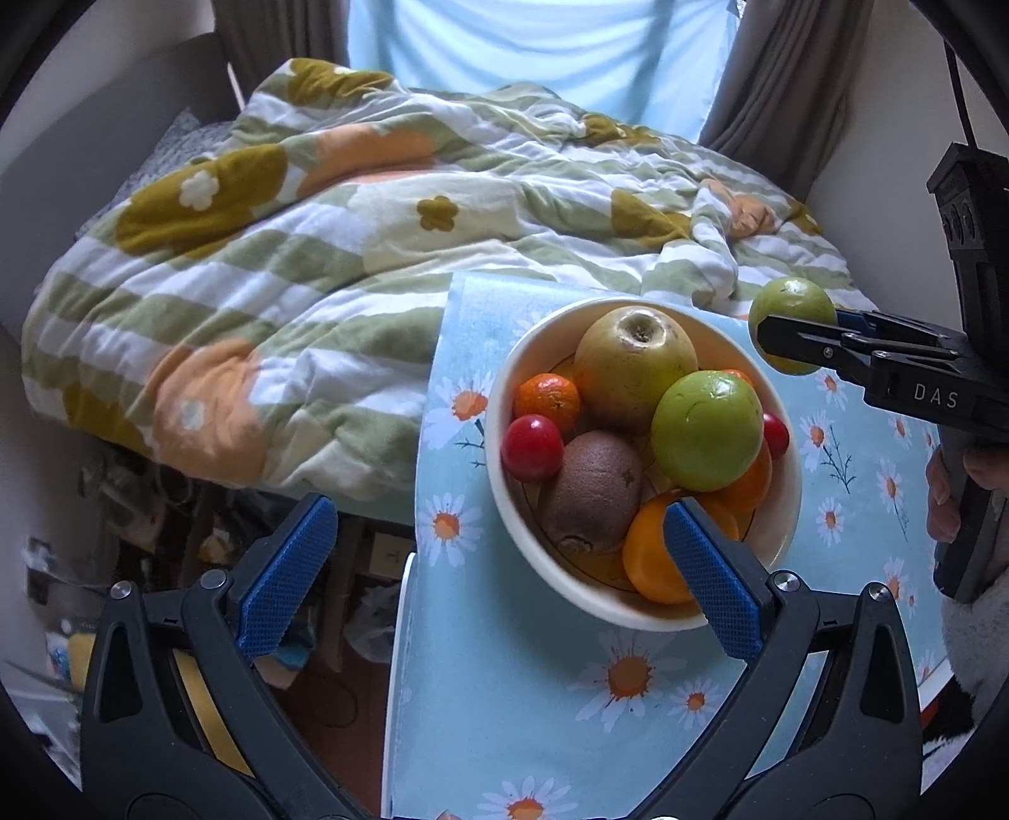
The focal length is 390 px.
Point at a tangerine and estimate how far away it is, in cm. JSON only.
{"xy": [547, 400], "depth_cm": 19.5}
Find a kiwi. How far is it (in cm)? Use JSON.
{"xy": [593, 499], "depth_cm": 16.5}
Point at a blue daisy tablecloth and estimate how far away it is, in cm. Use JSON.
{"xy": [505, 707], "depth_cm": 14.4}
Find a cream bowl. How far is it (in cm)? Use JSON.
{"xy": [505, 404], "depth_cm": 19.7}
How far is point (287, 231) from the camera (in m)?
0.491
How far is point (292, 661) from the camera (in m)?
0.484
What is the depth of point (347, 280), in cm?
51.9
